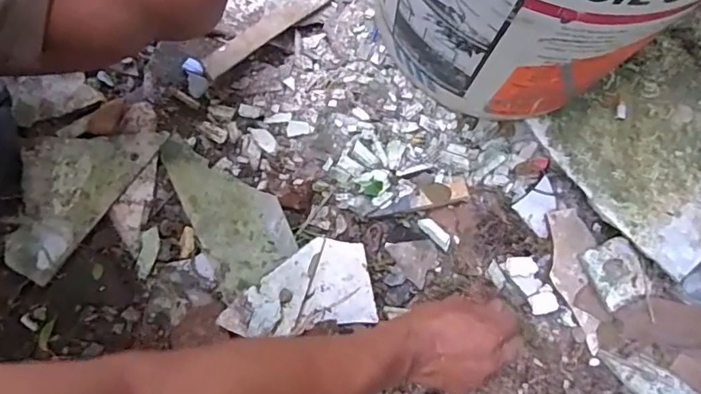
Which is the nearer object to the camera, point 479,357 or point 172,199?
point 479,357

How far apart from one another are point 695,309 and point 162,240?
0.537 m

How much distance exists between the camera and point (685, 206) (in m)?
0.505

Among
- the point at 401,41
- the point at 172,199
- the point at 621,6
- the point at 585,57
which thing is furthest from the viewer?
the point at 172,199

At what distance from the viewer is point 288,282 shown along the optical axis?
48.5cm

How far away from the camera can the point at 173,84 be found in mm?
551

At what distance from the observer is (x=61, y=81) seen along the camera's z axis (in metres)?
0.548

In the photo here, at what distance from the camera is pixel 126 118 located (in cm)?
52.2

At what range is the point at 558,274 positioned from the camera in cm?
51.5

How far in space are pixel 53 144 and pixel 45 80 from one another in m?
0.074

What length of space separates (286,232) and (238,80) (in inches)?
7.32

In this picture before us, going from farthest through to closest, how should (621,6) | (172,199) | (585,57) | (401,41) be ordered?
(172,199)
(401,41)
(585,57)
(621,6)

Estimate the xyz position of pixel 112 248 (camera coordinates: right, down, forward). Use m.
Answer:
(-0.239, 0.051, 0.524)

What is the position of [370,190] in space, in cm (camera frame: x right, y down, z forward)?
(2.1, -0.7, 51.7)

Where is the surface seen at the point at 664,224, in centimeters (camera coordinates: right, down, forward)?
(31.7, 2.7, 49.8)

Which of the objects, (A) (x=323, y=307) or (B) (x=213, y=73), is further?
(B) (x=213, y=73)

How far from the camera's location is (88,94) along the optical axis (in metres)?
0.548

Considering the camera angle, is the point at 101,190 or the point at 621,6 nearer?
the point at 621,6

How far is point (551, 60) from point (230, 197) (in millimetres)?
323

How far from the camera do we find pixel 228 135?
53.8cm

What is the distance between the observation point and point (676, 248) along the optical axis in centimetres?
49.2

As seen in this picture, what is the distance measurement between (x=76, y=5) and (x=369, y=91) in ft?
0.963

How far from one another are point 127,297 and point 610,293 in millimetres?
477
